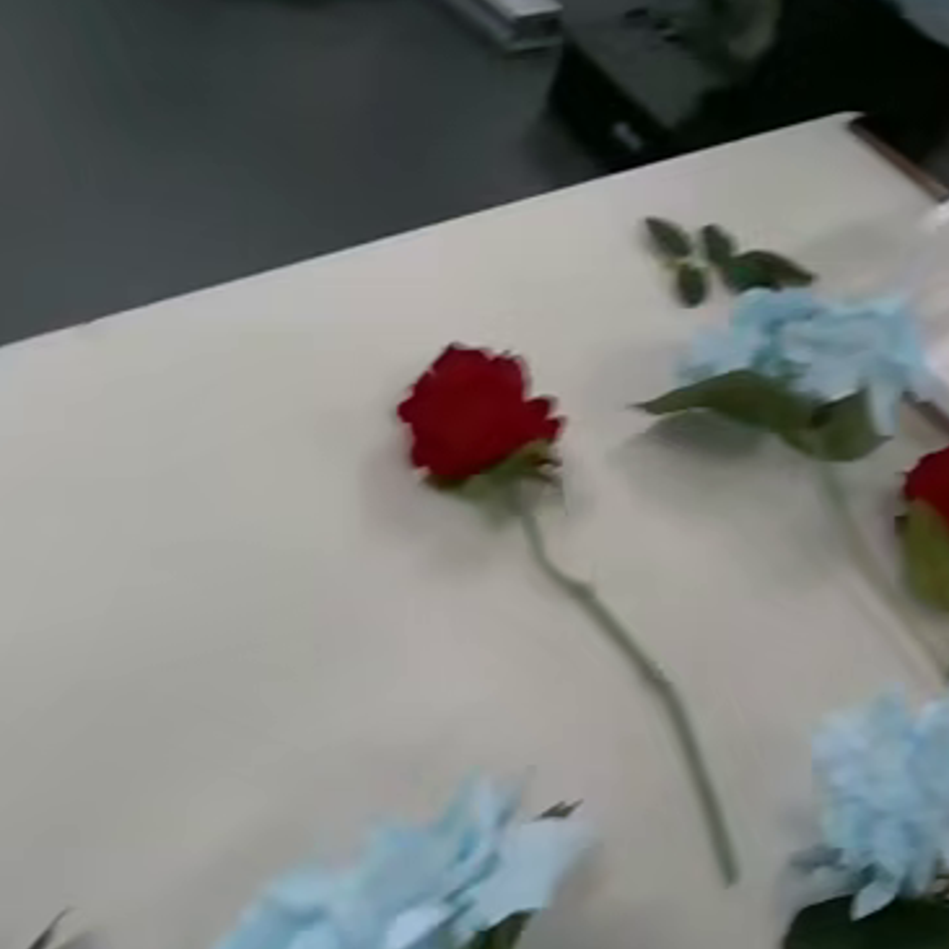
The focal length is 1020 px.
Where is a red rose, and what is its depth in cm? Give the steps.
Position in the image: (462, 416)
Edge pixels: (465, 348), (489, 468)
Apparent size = √((489 − 465)² + (468 − 348)²) = 122 px
Physical size ≈ 6.3 cm
Depth = focal length × physical size / apparent size = 1020 × 6.3 / 122 = 52.7 cm
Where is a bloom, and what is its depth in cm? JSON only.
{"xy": [895, 802], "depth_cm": 43.3}
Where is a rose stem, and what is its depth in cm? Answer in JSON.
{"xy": [589, 600], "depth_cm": 54.3}
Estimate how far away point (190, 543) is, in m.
0.481
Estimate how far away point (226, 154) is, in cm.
192.2
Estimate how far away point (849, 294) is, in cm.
84.8
